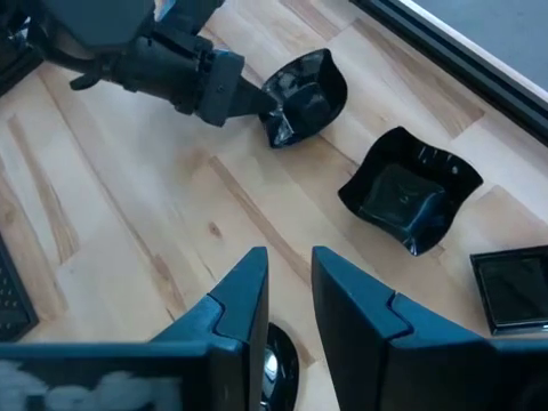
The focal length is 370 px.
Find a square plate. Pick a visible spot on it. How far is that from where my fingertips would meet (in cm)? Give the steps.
Where the fingertips would meet: at (298, 266), depth ≈ 10.9 cm
Square plate: at (530, 303), depth ≈ 28.2 cm
Ahead = object depth − fingertip depth = 28.2 − 10.9 = 17.3 cm
Right of the fingertips ≈ 19.4 cm
Down from the fingertips ≈ 5.8 cm
Total distance = √(ahead² + right² + down²) = √(17.3² + 19.4² + 5.8²) = 26.6 cm
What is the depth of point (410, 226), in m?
0.32
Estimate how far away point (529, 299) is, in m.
0.28
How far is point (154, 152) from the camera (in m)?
0.42
